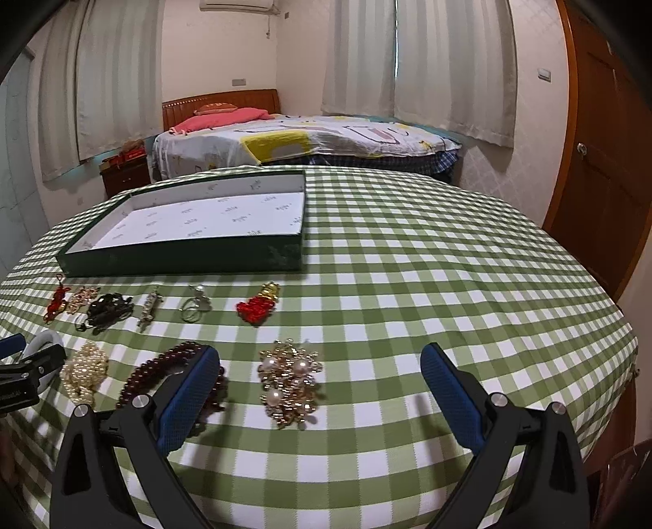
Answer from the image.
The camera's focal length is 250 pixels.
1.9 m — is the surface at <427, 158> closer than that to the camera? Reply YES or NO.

YES

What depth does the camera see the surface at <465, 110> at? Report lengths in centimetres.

109.1 cm

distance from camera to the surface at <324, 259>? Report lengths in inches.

8.9 in

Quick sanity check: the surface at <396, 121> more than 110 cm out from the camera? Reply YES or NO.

YES

